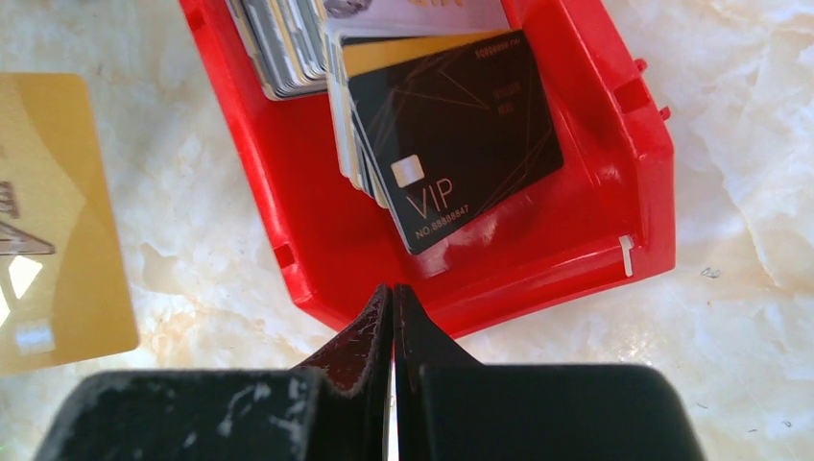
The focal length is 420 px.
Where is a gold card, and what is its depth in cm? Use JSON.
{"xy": [66, 309], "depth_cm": 12.6}
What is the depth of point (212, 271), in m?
0.25
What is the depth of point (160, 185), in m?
0.25
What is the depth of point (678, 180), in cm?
17.0
